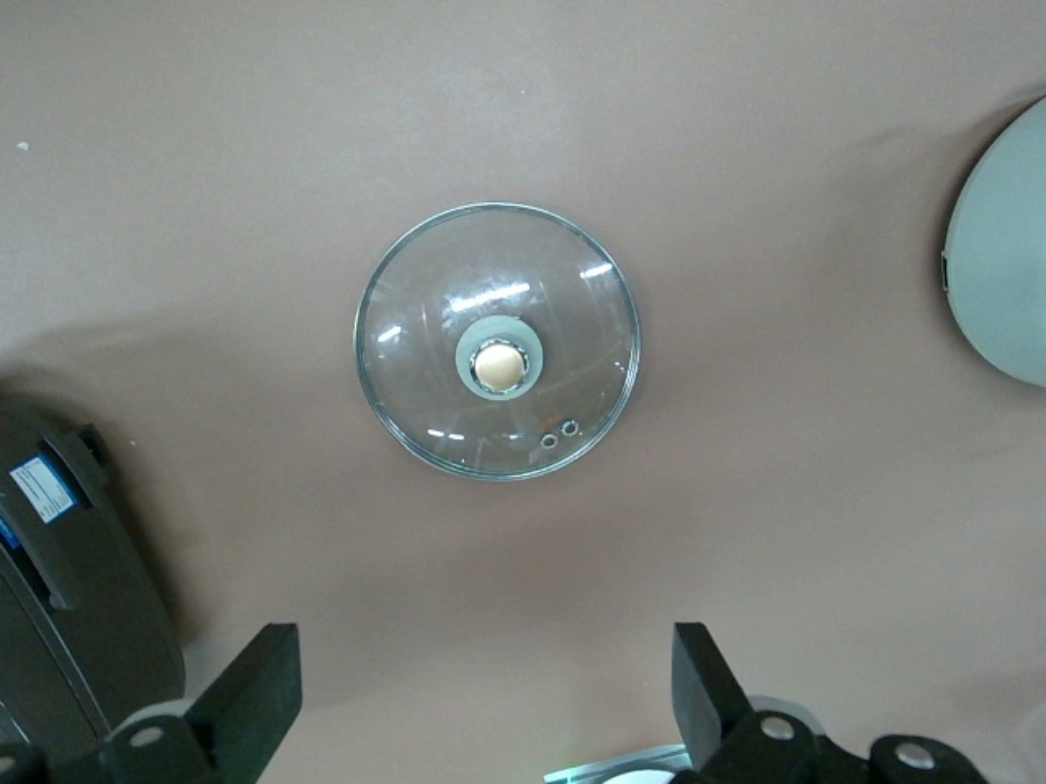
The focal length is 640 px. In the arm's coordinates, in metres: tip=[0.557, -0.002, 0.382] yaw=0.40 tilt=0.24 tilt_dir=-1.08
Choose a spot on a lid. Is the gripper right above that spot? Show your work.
Lid: pixel (499, 322)
Where the gripper would land: (502, 342)
Error right in the picture ≈ -0.002 m
Error up in the picture ≈ 0.010 m
Picture right, in the arm's axes = (cos(yaw), sin(yaw)) = (cos(0.40), sin(0.40)) = (0.921, 0.389)
Picture up, in the arm's axes = (-sin(yaw), cos(yaw)) = (-0.389, 0.921)
Move = error right * picture right + error up * picture up = -0.002 * (0.921, 0.389) + 0.010 * (-0.389, 0.921) = (-0.006, 0.008) m
New position = tip + move = (0.557, -0.002) + (-0.006, 0.008) = (0.551, 0.006) m
Length of the move = sqrt((-0.006)^2 + 0.008^2) = 0.010 m
Lined up (within 0.02 m)? 0.010 < 0.02, so yes
